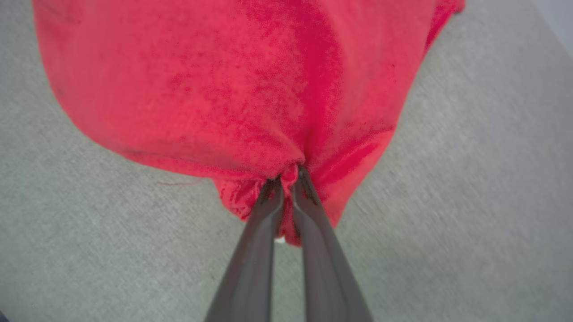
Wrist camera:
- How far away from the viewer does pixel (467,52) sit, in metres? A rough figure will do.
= 0.15
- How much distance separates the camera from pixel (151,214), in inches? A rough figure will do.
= 5
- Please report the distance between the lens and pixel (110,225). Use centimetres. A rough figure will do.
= 12
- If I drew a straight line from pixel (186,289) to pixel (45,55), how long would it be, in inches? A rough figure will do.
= 6
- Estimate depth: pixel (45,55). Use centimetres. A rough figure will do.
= 12
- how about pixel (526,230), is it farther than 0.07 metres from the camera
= yes
